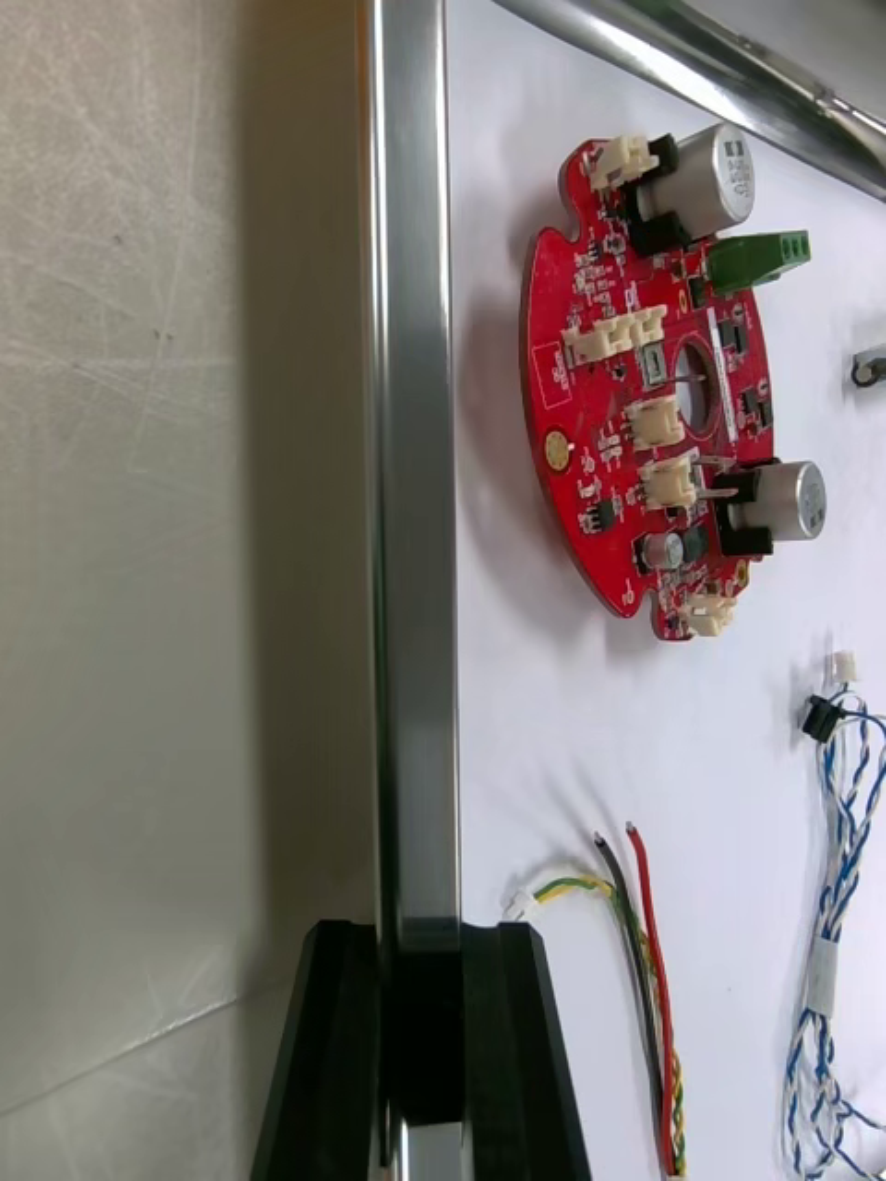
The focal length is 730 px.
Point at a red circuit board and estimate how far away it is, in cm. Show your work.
Position in the image: (639, 369)
Opposite edges: (653, 139), (687, 638)
Size in pixels = √((687 - 653)² + (638 - 139)²) = 500 px
Physical size ≈ 10.0 cm
Distance = focal length · physical size / size in pixels = 730 · 10.0 / 500 = 14.6 cm
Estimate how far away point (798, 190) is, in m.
0.189
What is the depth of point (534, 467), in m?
0.136
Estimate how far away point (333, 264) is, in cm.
10.9
